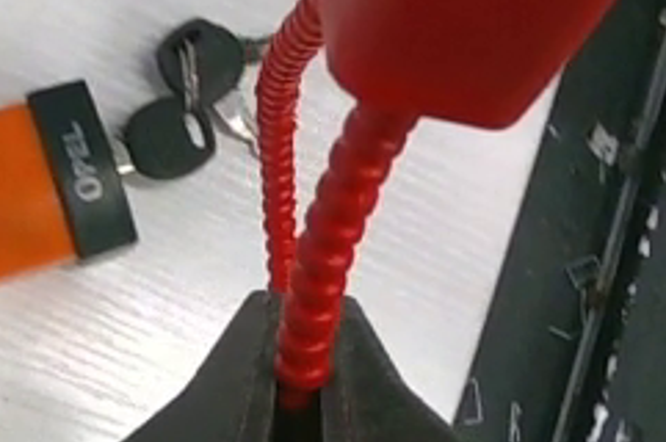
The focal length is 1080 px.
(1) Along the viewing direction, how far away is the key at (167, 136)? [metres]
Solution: 0.287 m
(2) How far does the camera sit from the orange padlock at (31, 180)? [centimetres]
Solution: 26.7 cm
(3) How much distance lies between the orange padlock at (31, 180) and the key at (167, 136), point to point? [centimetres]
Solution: 3.9 cm
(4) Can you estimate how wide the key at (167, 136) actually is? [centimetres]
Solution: 2.4 cm
